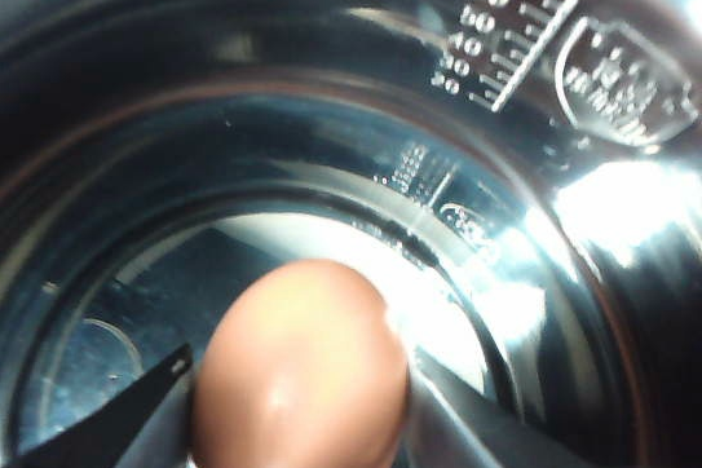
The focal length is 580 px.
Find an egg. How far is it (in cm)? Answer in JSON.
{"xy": [301, 391], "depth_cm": 9.9}
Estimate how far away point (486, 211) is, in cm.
17.0
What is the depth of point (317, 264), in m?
0.121
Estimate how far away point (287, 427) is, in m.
0.097
